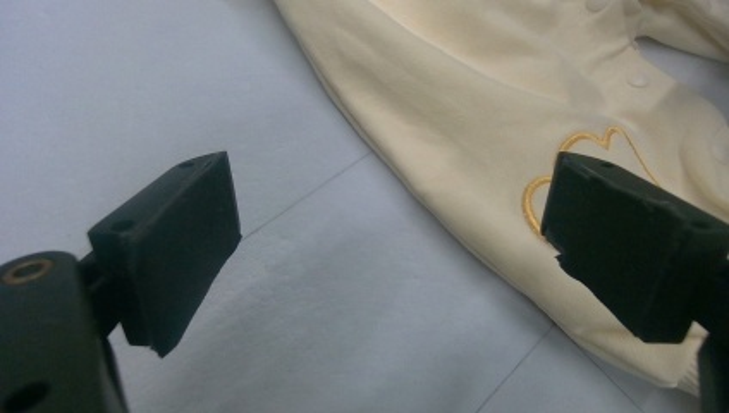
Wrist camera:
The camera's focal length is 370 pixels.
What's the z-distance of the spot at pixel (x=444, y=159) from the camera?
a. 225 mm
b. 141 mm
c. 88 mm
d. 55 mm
b
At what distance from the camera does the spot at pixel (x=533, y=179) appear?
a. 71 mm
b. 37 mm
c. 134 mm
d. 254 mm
c
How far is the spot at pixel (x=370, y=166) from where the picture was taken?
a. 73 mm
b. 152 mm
b
